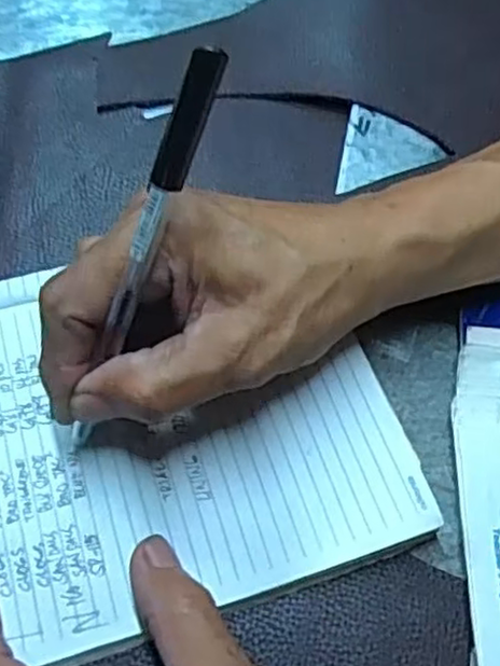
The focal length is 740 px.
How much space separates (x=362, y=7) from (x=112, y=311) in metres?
0.248

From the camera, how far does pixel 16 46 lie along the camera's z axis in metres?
0.392

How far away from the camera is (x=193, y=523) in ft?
0.859

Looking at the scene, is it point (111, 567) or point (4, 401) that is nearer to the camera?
point (111, 567)

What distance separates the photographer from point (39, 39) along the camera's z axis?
395mm

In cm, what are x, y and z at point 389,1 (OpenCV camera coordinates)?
(7.3, -17.4, 39.2)

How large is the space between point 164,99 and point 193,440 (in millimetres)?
187

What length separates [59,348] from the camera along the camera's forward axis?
0.239 meters

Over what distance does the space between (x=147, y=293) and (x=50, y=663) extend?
0.124m

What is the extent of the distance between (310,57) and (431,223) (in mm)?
162

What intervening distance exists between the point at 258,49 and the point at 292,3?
0.036 meters

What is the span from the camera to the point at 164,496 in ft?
0.876

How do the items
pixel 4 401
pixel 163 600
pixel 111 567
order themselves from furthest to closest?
pixel 4 401
pixel 111 567
pixel 163 600

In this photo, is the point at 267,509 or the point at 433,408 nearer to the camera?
the point at 267,509

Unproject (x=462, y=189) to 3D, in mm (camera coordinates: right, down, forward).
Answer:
(78, -52, 270)

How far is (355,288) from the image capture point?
10.02 inches

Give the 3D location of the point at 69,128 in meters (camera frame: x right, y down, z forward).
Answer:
(-0.088, -0.100, 0.365)

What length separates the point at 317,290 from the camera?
24.5 cm

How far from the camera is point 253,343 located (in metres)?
0.237

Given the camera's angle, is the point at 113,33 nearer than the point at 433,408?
No

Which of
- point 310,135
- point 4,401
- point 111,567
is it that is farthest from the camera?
point 310,135

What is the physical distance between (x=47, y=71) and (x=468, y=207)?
23.6 centimetres

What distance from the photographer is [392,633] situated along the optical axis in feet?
0.834
